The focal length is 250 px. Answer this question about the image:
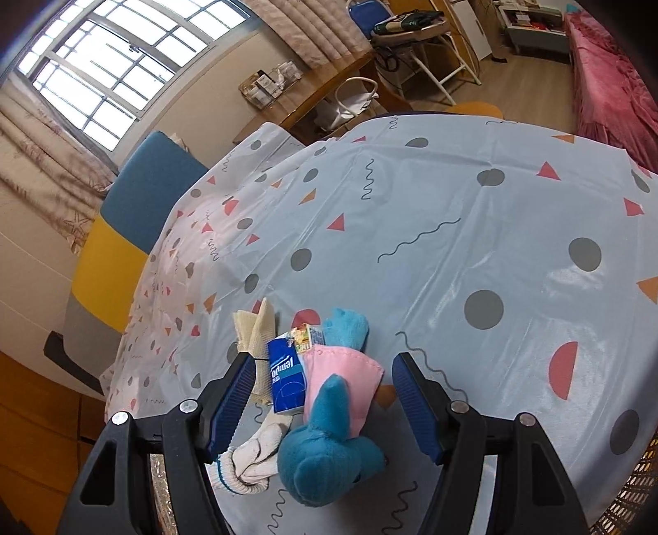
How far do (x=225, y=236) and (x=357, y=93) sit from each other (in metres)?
0.735

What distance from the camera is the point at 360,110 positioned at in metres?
0.677

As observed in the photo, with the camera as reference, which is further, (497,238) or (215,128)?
(215,128)

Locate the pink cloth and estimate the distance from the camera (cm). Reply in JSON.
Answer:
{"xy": [341, 371], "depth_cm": 15.9}

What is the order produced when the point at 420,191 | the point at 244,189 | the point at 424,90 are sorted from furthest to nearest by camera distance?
1. the point at 424,90
2. the point at 244,189
3. the point at 420,191

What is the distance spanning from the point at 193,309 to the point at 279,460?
37.6cm

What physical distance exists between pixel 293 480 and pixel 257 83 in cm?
129.3

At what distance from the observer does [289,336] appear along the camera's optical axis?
228 mm

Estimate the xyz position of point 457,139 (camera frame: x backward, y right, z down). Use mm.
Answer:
(-235, 162, -178)

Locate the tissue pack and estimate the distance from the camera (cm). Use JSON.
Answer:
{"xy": [288, 379], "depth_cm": 20.7}

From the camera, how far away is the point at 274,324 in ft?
0.900

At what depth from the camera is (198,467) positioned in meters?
0.047

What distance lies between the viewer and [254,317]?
0.868 ft

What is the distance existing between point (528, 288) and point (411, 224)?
12.7 cm

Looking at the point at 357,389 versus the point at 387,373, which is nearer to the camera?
the point at 357,389

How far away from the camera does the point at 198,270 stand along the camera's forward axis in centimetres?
40.7

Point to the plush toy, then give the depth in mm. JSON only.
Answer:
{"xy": [329, 461], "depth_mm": 116}

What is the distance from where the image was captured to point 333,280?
26.3cm

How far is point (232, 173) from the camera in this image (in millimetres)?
584

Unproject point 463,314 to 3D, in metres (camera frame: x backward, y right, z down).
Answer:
(-0.168, 0.105, 0.020)
